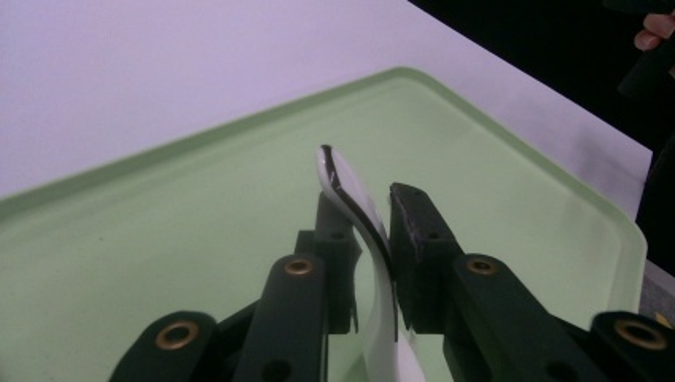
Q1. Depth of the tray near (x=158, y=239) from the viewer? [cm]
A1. ~16.9 cm

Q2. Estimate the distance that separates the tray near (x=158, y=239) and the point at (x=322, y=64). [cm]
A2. ~23.4 cm

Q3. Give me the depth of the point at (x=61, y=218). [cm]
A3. ~16.1 cm

